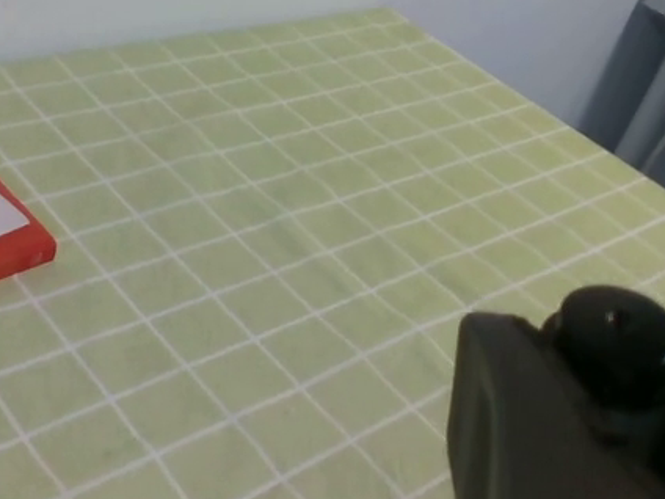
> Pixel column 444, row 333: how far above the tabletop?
Its height is 0mm.
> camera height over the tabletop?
The camera is at 367mm.
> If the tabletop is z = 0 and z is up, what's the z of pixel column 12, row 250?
It's 15mm up.
